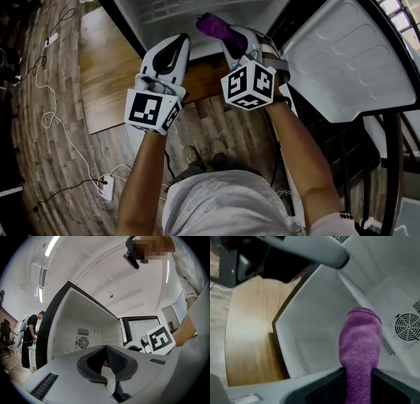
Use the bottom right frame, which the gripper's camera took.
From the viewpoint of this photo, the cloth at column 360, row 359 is 9 cm away.
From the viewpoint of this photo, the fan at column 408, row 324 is 20 cm away.
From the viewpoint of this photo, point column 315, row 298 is 27 cm away.
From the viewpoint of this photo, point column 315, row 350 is 32 cm away.
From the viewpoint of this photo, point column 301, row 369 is 25 cm away.
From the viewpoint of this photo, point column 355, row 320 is 11 cm away.
